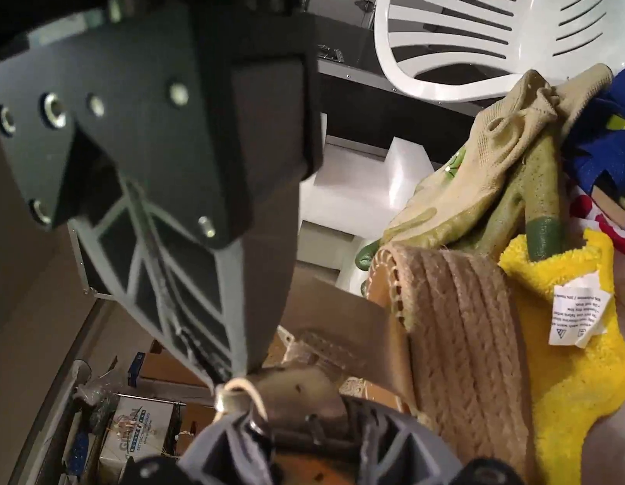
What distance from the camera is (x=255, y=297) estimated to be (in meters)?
0.073

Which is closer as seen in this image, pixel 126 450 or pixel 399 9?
pixel 399 9

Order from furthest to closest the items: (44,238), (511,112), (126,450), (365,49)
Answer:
(44,238) → (126,450) → (365,49) → (511,112)

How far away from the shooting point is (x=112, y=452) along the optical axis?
1859 millimetres

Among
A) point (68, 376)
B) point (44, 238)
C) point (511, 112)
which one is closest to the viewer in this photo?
point (511, 112)

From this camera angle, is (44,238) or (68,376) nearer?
(68,376)

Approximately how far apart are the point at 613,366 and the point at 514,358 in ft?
0.134

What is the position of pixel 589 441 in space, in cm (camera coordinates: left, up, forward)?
(-10.8, -7.5, 12.3)

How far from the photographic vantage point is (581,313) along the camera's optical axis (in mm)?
137

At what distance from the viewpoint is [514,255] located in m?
0.185

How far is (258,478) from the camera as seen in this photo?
71 millimetres

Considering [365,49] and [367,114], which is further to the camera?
[365,49]

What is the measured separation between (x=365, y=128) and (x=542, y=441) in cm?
106.8

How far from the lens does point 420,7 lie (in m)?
1.012

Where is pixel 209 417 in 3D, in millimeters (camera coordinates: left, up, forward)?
(640, -1059, 2173)

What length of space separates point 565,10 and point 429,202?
0.908 metres

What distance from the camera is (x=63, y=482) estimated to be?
5.504 ft

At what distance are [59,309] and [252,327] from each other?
3.587 metres

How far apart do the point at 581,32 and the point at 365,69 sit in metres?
0.543

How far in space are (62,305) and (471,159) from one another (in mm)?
3548

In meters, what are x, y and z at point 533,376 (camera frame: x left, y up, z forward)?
(-0.093, -0.054, 0.144)

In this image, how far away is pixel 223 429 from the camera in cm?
8.9

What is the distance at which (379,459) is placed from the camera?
82 mm
